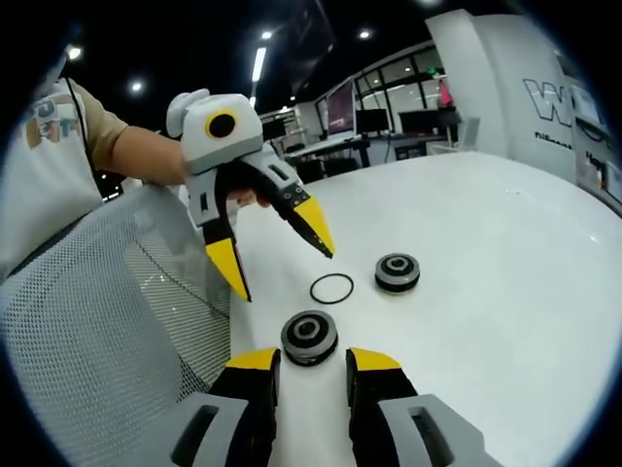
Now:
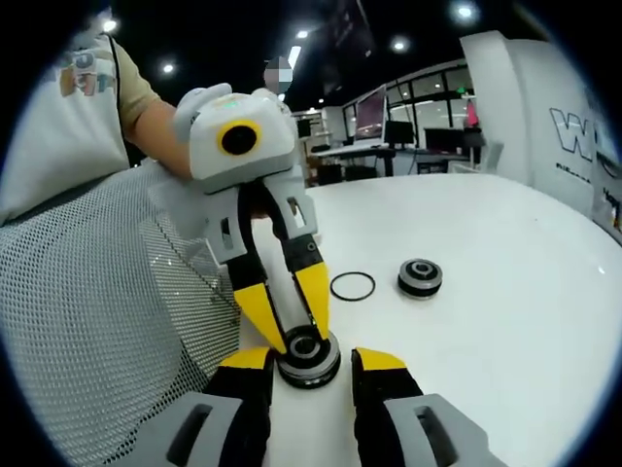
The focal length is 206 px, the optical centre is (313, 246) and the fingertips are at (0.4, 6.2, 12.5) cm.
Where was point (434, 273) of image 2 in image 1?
[411, 267]
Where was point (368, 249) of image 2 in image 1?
[347, 249]
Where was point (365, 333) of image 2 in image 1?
[349, 333]
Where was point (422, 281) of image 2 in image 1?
[398, 277]
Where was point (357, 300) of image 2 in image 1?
[337, 301]
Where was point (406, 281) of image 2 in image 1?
[383, 279]
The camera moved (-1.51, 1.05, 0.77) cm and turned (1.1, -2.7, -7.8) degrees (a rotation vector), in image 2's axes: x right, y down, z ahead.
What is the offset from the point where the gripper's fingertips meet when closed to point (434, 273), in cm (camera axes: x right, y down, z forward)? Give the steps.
Match in image 1: (411, 267)
Lens distortion: too large to triangulate
Depth ≈ 15.7 cm
Right of the camera ≈ 10.6 cm
Down from the camera ≈ 2.4 cm
Offset = (right, down, depth) - fingertips = (10.6, 2.4, 15.7) - (0.4, 6.2, 12.5) = (10.2, -3.8, 3.2) cm
Is that point where the fingertips would close? no
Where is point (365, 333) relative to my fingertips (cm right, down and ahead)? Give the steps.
Match in image 1: (349, 333)
Lens distortion: too large to triangulate
Depth ≈ 14.0 cm
Right of the camera ≈ 3.9 cm
Down from the camera ≈ 6.4 cm
Offset = (right, down, depth) - fingertips = (3.9, 6.4, 14.0) - (0.4, 6.2, 12.5) = (3.5, 0.2, 1.5) cm
Is that point where the fingertips would close? maybe
